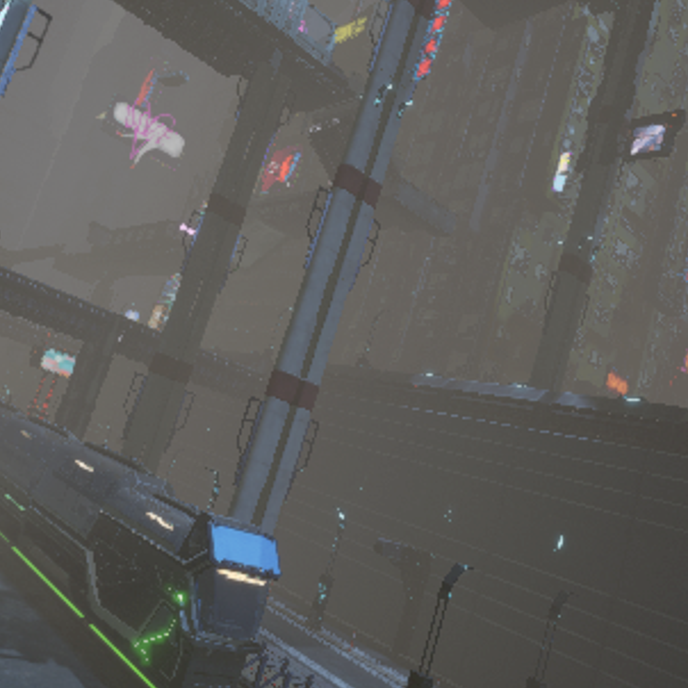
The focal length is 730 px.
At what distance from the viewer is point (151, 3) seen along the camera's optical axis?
38334 millimetres

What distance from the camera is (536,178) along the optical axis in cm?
5591

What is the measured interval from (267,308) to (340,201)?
45.2 m

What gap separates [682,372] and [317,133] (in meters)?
44.0

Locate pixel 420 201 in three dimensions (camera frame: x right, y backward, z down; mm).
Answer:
(4897, -50395, -9731)

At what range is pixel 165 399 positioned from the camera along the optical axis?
36.9m

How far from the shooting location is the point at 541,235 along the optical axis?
190 ft

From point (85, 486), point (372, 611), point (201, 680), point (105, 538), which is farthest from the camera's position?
point (372, 611)

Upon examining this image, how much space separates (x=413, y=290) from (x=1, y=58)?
1717 inches

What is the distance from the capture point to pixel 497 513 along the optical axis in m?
35.3

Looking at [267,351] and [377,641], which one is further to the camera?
[267,351]

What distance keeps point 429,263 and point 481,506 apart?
26194 mm

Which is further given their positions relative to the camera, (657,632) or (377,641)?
(377,641)

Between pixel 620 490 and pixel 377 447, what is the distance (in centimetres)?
1398

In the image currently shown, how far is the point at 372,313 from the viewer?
6137 centimetres

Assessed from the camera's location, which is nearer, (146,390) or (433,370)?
(146,390)

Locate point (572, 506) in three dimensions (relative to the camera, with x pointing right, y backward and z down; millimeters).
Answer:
(9544, -32673, 6929)

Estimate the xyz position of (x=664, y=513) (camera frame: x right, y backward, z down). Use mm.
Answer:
(12148, -30022, 6537)

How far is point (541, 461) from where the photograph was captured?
34447 mm

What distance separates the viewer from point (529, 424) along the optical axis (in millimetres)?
36047

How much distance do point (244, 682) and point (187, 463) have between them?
3424cm

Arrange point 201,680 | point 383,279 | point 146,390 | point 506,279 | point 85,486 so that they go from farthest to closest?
point 383,279 → point 506,279 → point 146,390 → point 85,486 → point 201,680

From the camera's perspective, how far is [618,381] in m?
64.6
